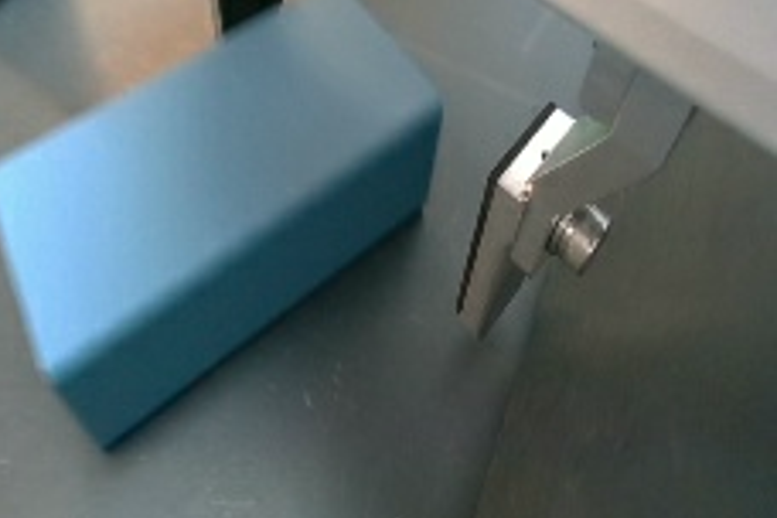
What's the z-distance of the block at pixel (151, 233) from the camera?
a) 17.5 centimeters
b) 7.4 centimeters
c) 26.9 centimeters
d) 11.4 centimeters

d

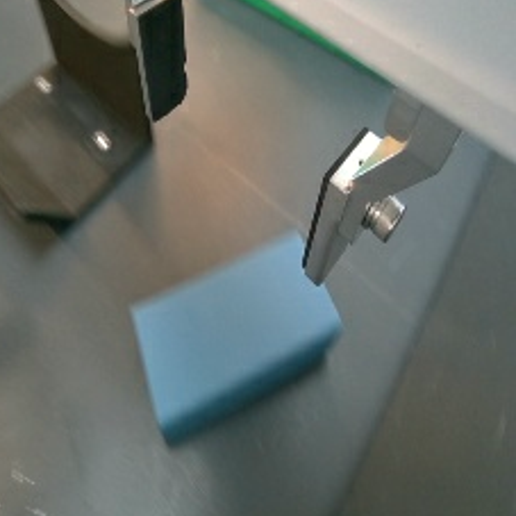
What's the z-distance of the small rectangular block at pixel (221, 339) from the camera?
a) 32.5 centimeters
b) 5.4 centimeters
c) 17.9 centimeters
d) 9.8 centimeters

c

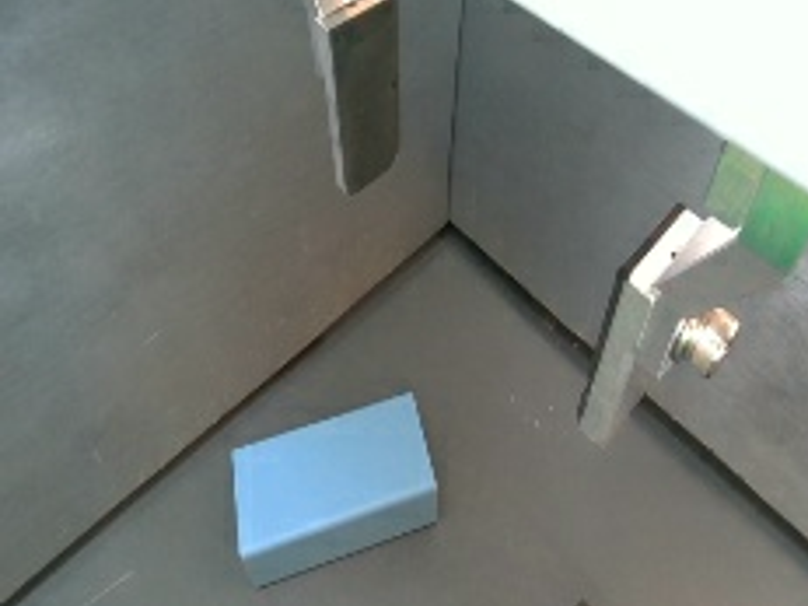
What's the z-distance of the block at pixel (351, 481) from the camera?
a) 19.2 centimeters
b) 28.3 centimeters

b

